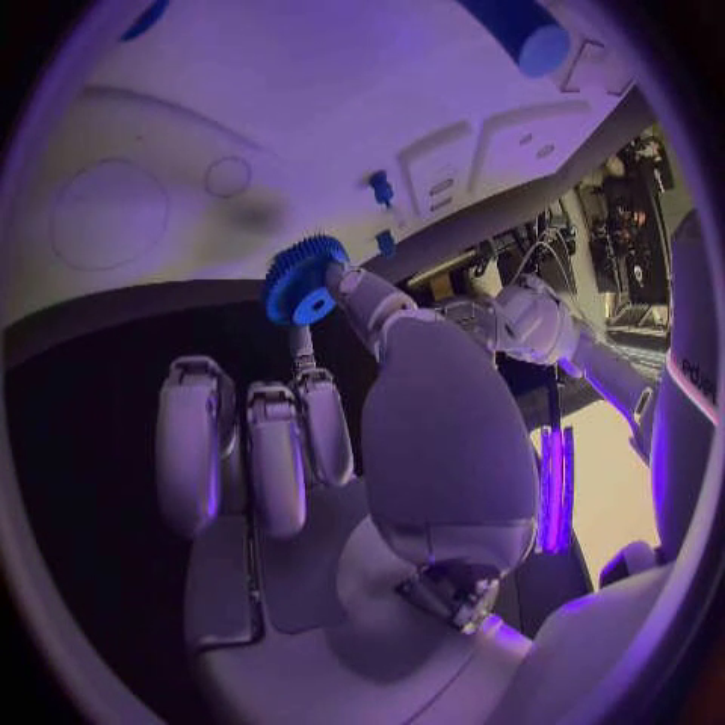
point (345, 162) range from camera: 10 cm.
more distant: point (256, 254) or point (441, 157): Point (256, 254).
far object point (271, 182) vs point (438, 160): Point (438, 160).
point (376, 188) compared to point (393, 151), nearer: Point (393, 151).
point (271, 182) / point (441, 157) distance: 12 cm.
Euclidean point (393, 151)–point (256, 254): 13 cm.
